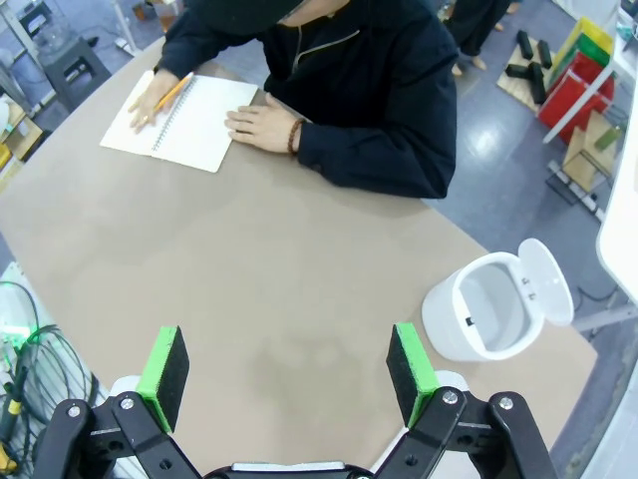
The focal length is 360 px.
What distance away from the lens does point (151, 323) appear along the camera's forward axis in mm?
536

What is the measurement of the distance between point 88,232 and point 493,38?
2633 millimetres

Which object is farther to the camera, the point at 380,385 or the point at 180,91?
the point at 180,91

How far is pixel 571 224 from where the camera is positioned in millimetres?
1609

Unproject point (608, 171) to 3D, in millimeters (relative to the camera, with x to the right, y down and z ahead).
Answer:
(1386, -371, 1306)

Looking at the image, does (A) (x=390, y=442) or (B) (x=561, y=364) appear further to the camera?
(B) (x=561, y=364)

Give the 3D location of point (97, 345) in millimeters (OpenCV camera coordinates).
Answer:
(-374, 164, 519)

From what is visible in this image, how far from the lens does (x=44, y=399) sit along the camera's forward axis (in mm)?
596

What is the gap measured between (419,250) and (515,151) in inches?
61.11

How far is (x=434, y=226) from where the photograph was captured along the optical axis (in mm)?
597

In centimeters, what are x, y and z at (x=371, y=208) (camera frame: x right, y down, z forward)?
(8.9, -6.8, 60.2)

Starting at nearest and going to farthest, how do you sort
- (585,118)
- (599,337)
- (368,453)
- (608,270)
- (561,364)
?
(368,453), (561,364), (608,270), (599,337), (585,118)

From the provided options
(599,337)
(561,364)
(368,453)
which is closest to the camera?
(368,453)

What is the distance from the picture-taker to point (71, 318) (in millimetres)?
530

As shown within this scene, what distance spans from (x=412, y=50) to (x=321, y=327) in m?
0.451

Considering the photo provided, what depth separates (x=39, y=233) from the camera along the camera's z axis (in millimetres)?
574

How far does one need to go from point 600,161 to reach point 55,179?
204.6 cm

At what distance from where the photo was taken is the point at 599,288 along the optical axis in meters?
1.509

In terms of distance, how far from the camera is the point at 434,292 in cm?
52.1

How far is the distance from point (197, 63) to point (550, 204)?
1781 millimetres

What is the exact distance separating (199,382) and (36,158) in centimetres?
62.4

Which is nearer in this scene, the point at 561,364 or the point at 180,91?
the point at 561,364

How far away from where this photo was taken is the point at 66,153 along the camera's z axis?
0.628 m
